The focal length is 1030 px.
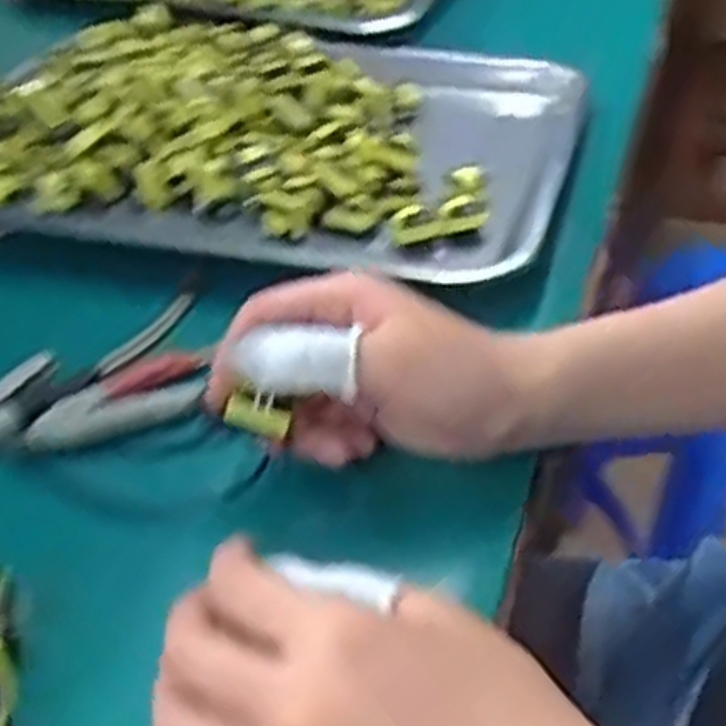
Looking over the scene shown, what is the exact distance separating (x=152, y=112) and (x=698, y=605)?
0.418 meters

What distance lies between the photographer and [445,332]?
1.338 feet

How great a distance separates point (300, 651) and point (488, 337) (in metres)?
0.162

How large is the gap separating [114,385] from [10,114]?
27.1 cm

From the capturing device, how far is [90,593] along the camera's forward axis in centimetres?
39.9

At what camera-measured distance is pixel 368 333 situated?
1.315 feet

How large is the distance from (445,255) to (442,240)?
12 millimetres

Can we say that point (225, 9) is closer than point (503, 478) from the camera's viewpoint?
No

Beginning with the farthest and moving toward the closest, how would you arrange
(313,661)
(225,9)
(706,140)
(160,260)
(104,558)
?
(706,140)
(225,9)
(160,260)
(104,558)
(313,661)

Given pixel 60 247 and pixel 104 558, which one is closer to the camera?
pixel 104 558

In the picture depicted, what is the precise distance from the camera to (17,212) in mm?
608

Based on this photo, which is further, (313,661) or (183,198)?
(183,198)

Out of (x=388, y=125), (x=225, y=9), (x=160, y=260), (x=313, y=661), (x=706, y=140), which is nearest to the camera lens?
(x=313, y=661)

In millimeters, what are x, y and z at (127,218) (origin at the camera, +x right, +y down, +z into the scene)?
(-136, -83, 609)

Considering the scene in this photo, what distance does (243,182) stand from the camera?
59.0 cm

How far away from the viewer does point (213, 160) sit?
61.1 centimetres

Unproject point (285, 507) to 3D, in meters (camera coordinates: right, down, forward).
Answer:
(-0.031, 0.059, 0.419)

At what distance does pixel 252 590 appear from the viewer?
0.325 meters

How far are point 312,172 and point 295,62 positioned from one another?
0.424 feet

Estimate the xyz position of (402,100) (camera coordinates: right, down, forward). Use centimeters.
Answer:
(2.6, -17.1, 68.7)

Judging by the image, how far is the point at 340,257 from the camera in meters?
0.548

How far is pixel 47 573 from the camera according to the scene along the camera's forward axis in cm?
41.8
